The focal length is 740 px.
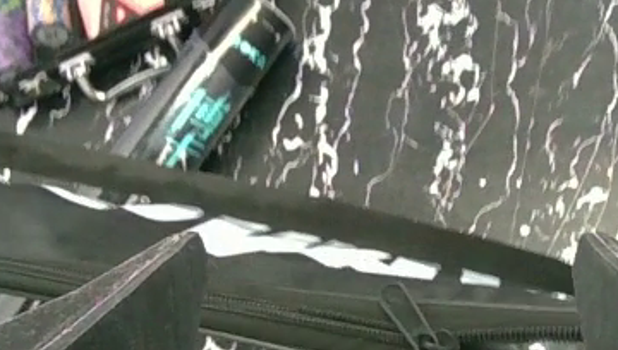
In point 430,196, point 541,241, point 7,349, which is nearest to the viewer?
point 7,349

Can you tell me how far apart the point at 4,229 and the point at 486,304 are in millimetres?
186

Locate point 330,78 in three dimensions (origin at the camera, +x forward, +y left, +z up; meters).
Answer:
(0.629, -0.020, 0.082)

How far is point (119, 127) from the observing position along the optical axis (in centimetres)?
69.5

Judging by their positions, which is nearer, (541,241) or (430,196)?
(541,241)

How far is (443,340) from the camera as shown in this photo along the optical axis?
0.756ft

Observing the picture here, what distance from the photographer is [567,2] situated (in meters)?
0.57

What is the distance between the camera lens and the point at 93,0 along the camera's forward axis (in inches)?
28.82

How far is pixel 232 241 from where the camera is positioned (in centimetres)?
29.8

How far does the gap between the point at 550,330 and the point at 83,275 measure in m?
0.16

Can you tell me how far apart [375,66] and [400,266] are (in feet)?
1.20

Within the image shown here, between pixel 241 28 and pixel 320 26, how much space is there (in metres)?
0.08

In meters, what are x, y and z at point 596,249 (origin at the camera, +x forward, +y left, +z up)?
(0.133, -0.054, -0.014)

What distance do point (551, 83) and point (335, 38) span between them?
192 mm

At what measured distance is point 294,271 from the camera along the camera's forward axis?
10.71 inches

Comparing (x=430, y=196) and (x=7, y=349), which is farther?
(x=430, y=196)

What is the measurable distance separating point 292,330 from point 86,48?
0.50 meters

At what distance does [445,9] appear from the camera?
24.01 inches

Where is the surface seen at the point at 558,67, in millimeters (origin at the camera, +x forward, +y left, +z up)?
(553, -193, 83)

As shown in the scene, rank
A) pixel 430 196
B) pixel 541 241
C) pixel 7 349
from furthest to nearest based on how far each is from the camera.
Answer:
pixel 430 196, pixel 541 241, pixel 7 349

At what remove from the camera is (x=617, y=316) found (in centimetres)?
11.9

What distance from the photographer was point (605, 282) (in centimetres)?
12.7
